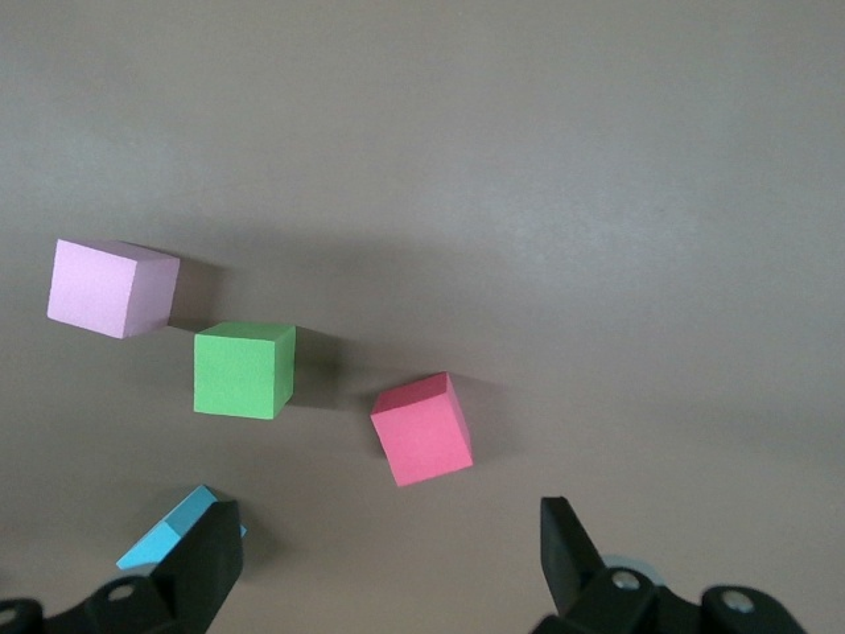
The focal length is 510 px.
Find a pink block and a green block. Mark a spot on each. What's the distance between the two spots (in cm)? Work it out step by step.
Pink block: pixel (417, 416), depth ≈ 36.9 cm
Green block: pixel (242, 357), depth ≈ 37.3 cm
Offset across the image ≈ 13.5 cm
Depth offset = 37.3 - 36.9 = 0.4 cm
Straight-line distance = √(offset across the image² + depth offset²) = √(13.5² + 0.4²) = 13.5 cm
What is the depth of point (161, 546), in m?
0.40
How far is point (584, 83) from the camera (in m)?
0.38
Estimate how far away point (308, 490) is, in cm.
44.8
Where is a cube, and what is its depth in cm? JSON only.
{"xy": [163, 538], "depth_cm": 39.7}
